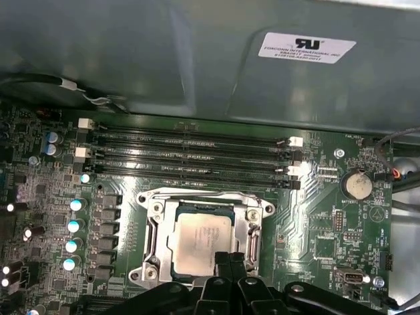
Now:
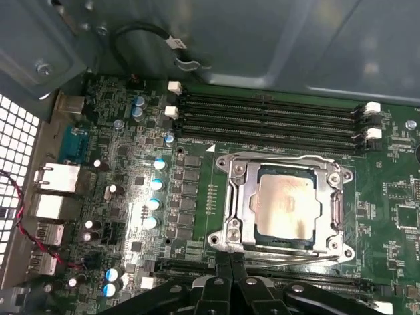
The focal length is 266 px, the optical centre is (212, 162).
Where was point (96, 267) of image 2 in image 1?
[20, 306]
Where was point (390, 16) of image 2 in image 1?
[283, 79]
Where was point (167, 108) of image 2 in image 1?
[77, 149]
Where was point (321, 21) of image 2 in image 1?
[213, 78]
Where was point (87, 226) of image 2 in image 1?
[5, 272]
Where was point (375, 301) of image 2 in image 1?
out of view
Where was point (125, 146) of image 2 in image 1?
[43, 184]
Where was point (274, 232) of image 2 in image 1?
[190, 270]
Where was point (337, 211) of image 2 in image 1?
[254, 247]
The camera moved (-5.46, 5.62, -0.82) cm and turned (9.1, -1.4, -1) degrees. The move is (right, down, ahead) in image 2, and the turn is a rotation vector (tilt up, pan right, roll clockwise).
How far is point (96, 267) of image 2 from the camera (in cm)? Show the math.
In image 1: (20, 306)
Lens distortion: small
Corrected for the turn = (20, 306) rotated by (-9.1, 1.4, 1) degrees = (7, 359)
Shift in y = 359 - 267 = 92 px
Pixels from centre = 359 - 162 = 197 px
Depth = (focal length · move down - pixels from centre · move ahead) / shift = (266 · 5.62 - 197 · (-0.82)) / 92 = (1494.92 - (-161.54)) / 92 = 1656.46 / 92 = 18.0 cm
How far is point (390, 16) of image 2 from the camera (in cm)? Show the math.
In image 1: (283, 79)
Lens distortion: small
Corrected for the turn = (283, 79) rotated by (-9.1, 1.4, 1) degrees = (288, 124)
Shift in y = 124 - 16 = 108 px
Pixels from centre = 124 - 162 = -38 px
Depth = (focal length · move down - pixels from centre · move ahead) / shift = (266 · 5.62 - (-38) · (-0.82)) / 108 = (1494.92 - 31.16) / 108 = 1463.76 / 108 = 13.6 cm
